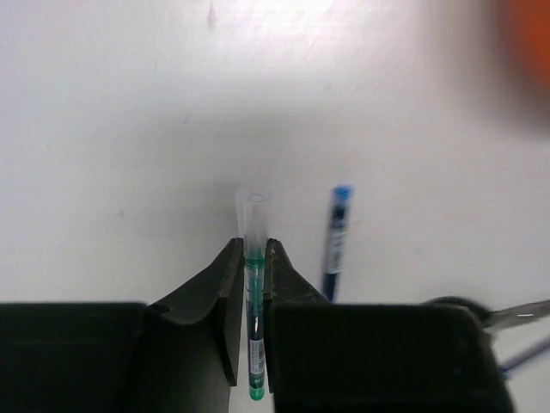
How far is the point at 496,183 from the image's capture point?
0.21 m

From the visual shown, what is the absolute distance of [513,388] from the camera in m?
0.28

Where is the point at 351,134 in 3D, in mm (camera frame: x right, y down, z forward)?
(49, -44, 198)

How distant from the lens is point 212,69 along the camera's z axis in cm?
18.4

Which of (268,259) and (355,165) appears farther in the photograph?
(355,165)

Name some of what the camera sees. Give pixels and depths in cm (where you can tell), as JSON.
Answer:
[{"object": "blue pen", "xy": [338, 237], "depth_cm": 22.2}, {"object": "slim green pen", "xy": [254, 292]}]

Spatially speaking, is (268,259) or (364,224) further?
(364,224)

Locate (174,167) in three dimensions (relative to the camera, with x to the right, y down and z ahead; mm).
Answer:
(-56, -26, 203)

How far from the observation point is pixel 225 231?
0.719 feet

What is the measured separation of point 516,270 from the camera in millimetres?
238

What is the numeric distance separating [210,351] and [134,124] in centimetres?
16.6

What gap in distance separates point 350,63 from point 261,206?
0.315 ft

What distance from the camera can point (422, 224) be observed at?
22.2cm

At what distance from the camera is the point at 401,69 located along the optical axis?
0.19 meters

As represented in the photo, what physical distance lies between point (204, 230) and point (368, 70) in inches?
5.37

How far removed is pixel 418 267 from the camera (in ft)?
0.77

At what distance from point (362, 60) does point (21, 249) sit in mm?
243
